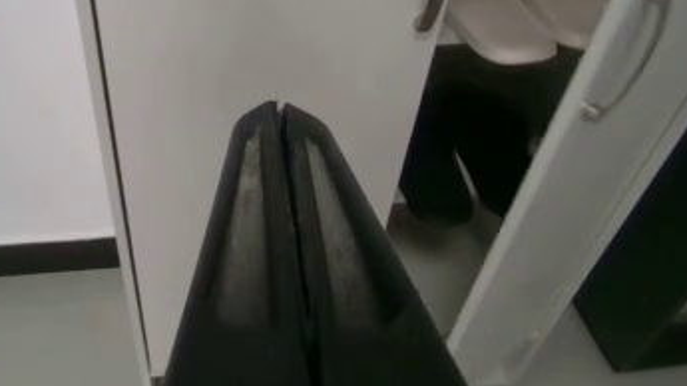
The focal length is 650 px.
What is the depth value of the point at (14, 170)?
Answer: 92.5 centimetres
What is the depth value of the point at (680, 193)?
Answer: 98.2 centimetres
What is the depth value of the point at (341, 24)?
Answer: 51.5 centimetres
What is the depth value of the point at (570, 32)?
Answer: 64.9 centimetres
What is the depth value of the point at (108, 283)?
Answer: 110.3 centimetres
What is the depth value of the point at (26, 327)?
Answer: 103.1 centimetres
